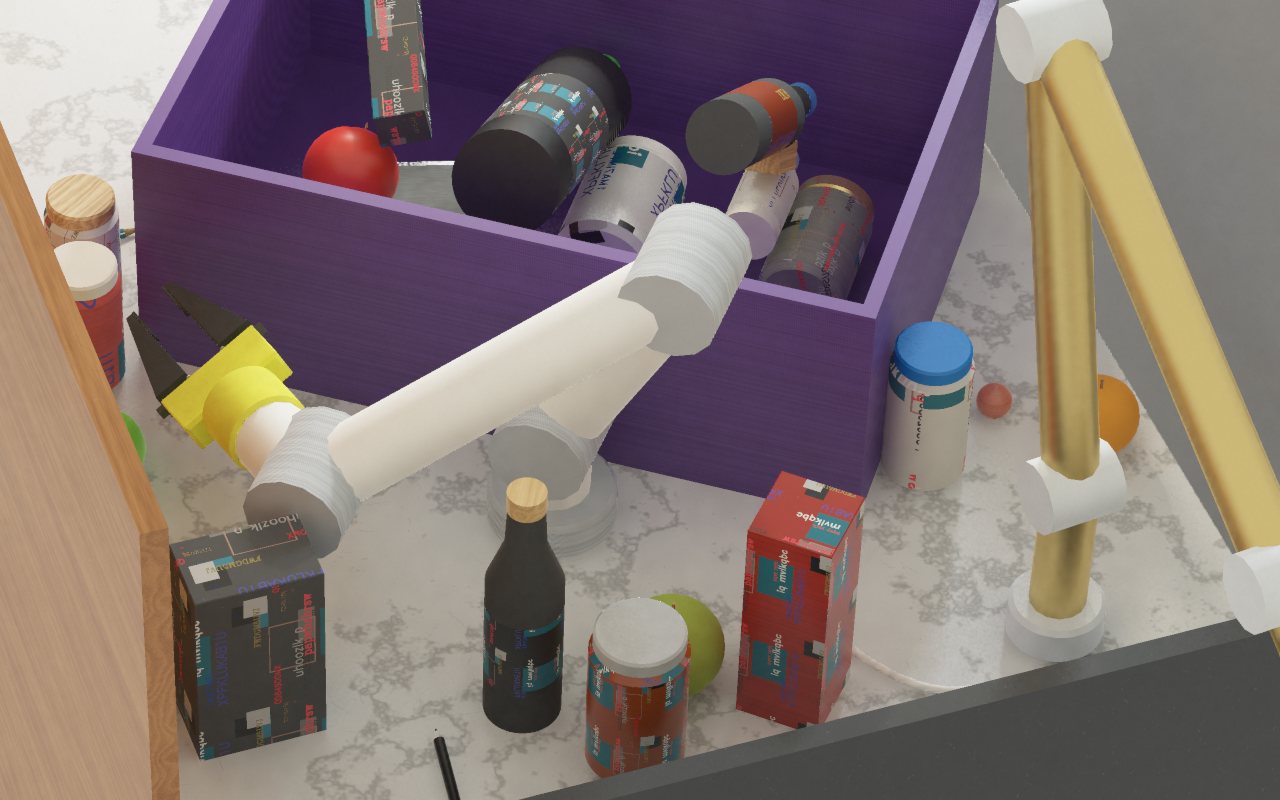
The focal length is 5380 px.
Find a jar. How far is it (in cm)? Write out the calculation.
Pixel: (822, 238)
Edges: (785, 223), (863, 253)
Apparent size = √((863 − 785)² + (253 − 223)²) = 84 px
Real size ≈ 6.9 cm
Depth = focal length × real size / apparent size = 5380 × 6.9 / 84 = 441.9 cm
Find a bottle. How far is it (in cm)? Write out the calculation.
Pixel: (763, 207)
Edges: (736, 190), (788, 212)
Apparent size = √((788 − 736)² + (212 − 190)²) = 56 px
Real size ≈ 4.5 cm
Depth = focal length × real size / apparent size = 5380 × 4.5 / 56 = 432.3 cm
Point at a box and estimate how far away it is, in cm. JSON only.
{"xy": [799, 601], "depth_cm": 397.9}
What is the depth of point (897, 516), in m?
4.240
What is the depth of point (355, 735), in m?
4.058
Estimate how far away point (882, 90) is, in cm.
444.6
